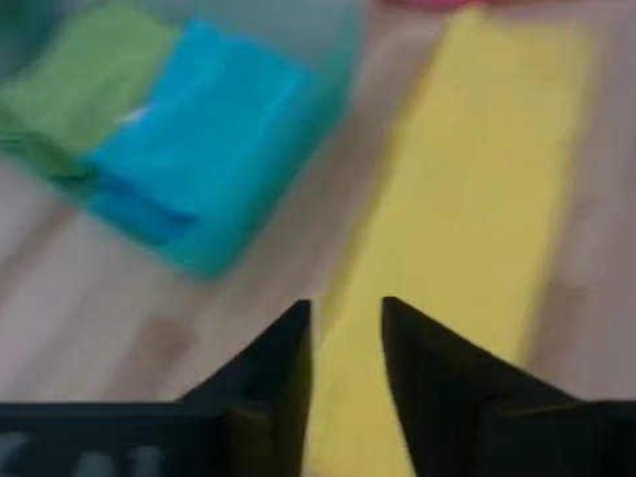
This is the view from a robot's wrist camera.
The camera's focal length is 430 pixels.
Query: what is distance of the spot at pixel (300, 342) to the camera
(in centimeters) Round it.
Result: approx. 8 centimeters
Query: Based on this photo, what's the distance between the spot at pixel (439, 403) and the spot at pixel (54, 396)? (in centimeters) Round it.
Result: approx. 24 centimeters
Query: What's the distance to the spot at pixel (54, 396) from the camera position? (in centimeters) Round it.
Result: approx. 24 centimeters
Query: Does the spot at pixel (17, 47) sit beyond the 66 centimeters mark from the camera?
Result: no
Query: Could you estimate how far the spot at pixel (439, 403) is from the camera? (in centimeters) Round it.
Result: approx. 7 centimeters
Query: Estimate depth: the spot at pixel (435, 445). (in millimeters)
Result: approx. 72 millimeters
